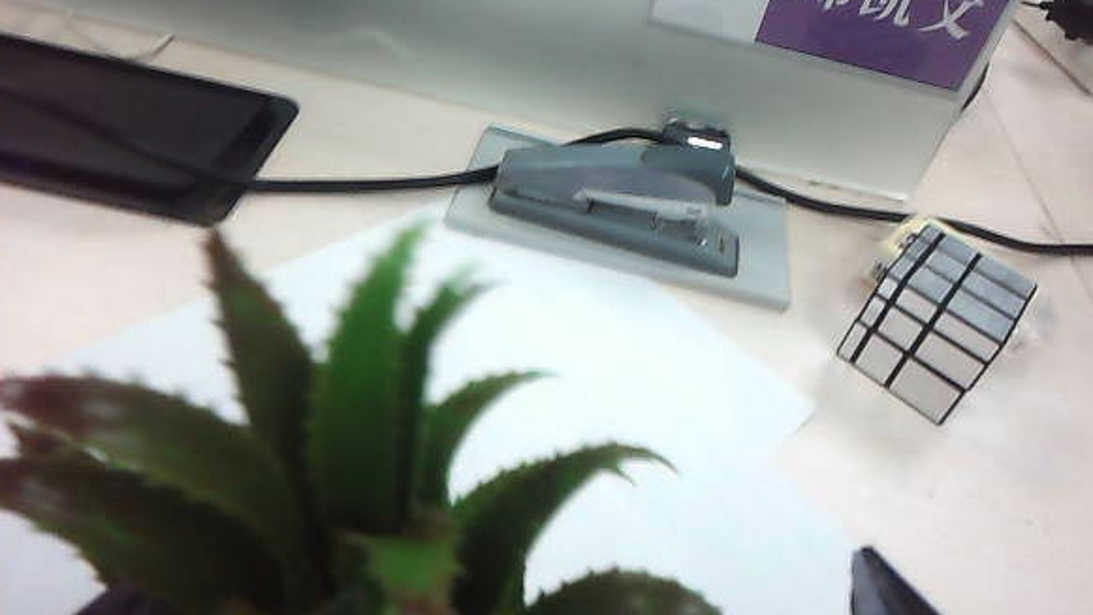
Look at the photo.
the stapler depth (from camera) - 43.4 cm.
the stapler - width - 5.1 cm.
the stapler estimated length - 11.1 cm.
